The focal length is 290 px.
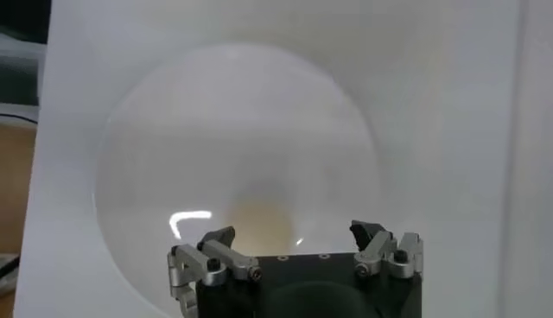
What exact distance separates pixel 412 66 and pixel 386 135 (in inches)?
4.14

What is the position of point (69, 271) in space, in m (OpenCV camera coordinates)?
(-0.226, 0.116, 0.305)

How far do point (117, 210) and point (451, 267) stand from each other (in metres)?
0.445

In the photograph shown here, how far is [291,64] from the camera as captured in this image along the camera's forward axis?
1.141 feet

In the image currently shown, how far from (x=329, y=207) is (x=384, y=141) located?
118 mm

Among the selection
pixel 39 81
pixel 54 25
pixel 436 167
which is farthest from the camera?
pixel 39 81

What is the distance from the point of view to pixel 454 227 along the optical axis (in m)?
0.404

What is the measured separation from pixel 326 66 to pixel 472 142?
0.243 metres

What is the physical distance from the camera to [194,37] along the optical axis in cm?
33.2

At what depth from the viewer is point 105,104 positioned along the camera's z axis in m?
0.313

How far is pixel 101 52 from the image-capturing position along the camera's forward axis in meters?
0.313

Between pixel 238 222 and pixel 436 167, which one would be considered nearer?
pixel 238 222

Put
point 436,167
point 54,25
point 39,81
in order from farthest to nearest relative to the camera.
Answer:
point 39,81, point 436,167, point 54,25

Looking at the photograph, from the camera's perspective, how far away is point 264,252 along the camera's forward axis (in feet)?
1.122

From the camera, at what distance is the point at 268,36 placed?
35.0 centimetres

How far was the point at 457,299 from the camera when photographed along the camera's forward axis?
405 mm

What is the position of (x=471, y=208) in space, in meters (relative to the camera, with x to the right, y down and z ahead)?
(0.279, 0.064, 0.409)

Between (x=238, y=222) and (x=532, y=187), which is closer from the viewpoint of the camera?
(x=238, y=222)

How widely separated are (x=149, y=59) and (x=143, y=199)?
6.24 inches

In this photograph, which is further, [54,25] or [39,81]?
[39,81]

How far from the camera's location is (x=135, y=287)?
0.312 meters

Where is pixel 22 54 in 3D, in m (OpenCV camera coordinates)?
(-0.666, -0.284, 0.732)

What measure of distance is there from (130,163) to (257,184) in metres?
0.143
